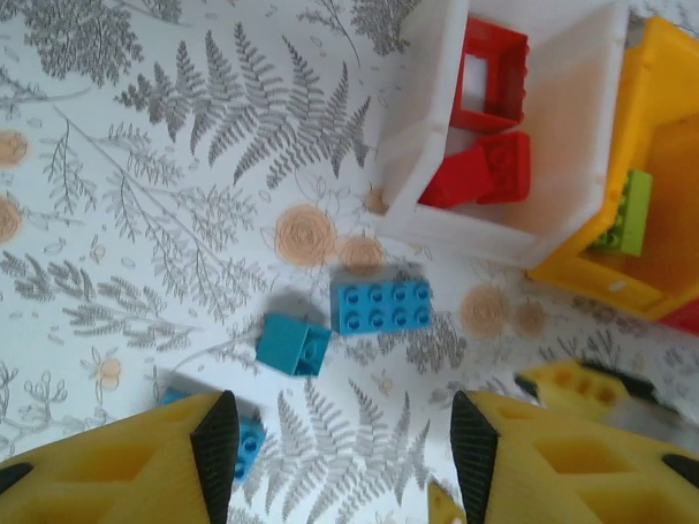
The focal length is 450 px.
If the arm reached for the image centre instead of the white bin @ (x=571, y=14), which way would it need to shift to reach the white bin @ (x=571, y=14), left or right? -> right
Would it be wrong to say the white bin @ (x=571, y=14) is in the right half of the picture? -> no
